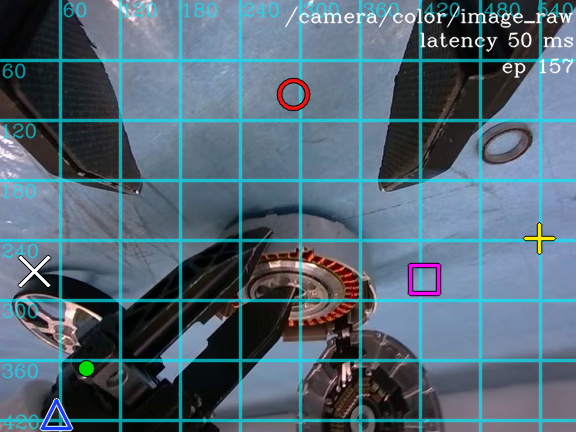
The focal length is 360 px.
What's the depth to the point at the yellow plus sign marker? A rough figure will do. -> 8 inches
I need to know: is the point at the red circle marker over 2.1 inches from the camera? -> yes
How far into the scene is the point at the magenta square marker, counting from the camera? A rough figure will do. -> 9 inches
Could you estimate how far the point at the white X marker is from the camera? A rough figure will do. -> 9 inches
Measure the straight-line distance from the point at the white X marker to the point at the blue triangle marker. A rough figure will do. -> 5 inches
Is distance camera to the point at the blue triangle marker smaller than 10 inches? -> yes
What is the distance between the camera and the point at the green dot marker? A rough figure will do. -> 5 inches
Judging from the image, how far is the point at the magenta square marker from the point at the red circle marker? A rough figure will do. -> 7 inches
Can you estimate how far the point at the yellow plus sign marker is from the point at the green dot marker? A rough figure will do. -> 9 inches
